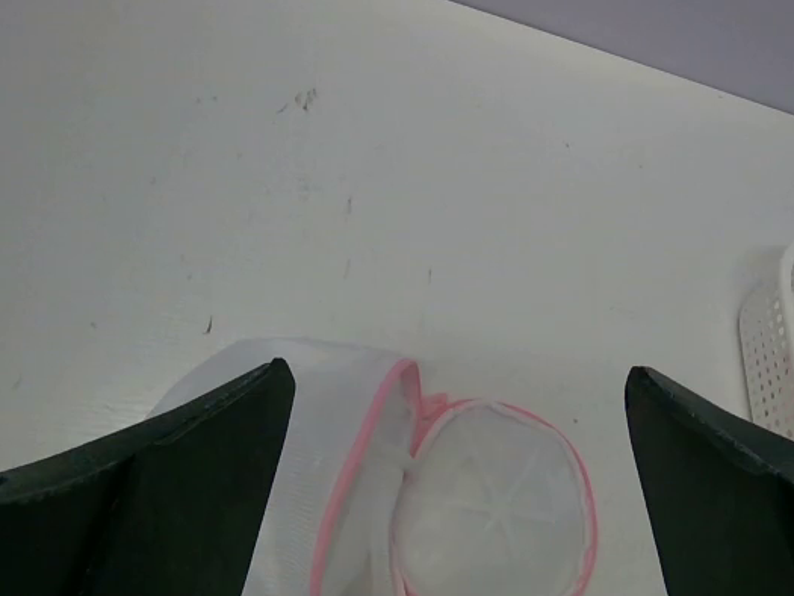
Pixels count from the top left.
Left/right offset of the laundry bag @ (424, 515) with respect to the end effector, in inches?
Left 1.3 inches
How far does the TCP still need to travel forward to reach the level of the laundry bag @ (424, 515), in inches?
2.6 inches
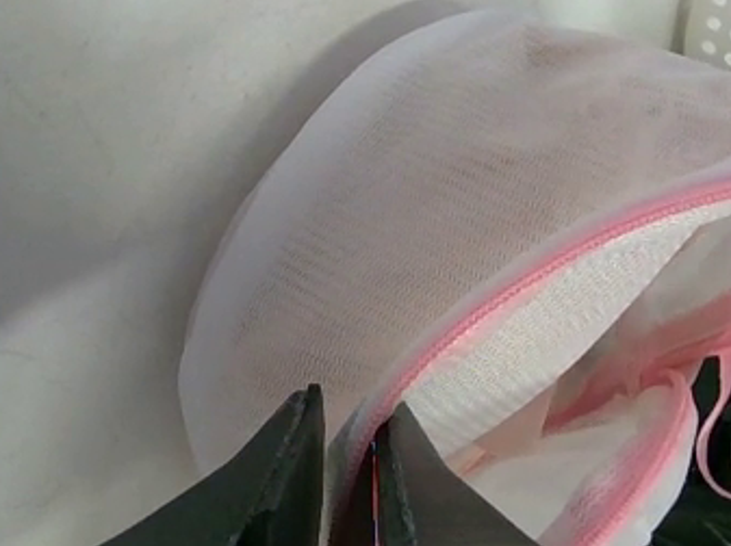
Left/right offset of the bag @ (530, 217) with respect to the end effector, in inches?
Right 1.3 inches
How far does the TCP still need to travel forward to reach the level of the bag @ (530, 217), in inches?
1.3 inches
